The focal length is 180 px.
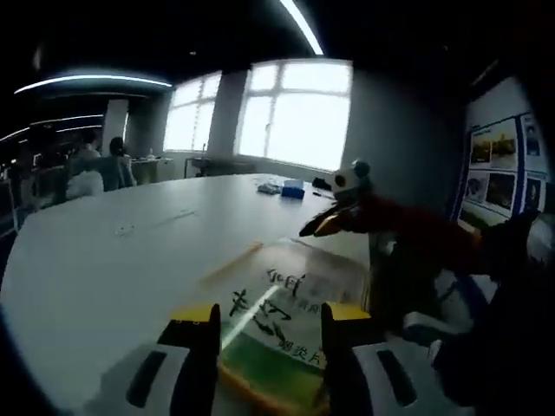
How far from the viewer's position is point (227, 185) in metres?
1.107

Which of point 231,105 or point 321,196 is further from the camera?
point 231,105

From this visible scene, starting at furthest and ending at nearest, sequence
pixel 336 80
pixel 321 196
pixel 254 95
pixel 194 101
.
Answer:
pixel 194 101
pixel 254 95
pixel 336 80
pixel 321 196

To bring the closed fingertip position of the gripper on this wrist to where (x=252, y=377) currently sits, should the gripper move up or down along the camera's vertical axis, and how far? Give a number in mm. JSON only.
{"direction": "down", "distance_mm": 76}

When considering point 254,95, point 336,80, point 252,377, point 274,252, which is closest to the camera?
point 252,377

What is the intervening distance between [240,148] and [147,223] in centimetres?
252.4

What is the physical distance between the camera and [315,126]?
2.113m

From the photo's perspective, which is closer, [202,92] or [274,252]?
[274,252]

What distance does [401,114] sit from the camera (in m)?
1.519

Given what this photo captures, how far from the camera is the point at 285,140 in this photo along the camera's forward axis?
2348 millimetres

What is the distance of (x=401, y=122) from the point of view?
1548mm

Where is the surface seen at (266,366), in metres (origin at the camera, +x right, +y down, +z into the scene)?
(-0.007, 0.123, 0.121)

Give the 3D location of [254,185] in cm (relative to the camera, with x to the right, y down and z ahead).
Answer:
(-14.6, -26.1, 127.5)

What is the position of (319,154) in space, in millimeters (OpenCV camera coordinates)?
(569, -861, 2190)

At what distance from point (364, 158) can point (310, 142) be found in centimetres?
72.5

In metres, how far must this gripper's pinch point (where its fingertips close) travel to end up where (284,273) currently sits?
0.094

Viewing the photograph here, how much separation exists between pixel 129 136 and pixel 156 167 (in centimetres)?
324.0

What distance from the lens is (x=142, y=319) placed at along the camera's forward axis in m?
0.179

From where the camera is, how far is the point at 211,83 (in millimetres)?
2604

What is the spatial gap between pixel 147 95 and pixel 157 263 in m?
5.601

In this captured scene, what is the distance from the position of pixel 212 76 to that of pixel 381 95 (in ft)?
9.770

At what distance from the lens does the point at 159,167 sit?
261.9cm

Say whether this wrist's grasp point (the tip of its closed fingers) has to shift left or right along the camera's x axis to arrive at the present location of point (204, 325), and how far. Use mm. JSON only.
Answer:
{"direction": "left", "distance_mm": 34}

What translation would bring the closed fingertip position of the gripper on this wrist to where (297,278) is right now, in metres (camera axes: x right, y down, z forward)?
(0.029, 0.017, 0.087)

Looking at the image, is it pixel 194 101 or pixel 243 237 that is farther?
pixel 194 101

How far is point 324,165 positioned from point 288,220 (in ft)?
5.873

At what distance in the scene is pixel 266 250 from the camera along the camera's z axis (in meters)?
0.260
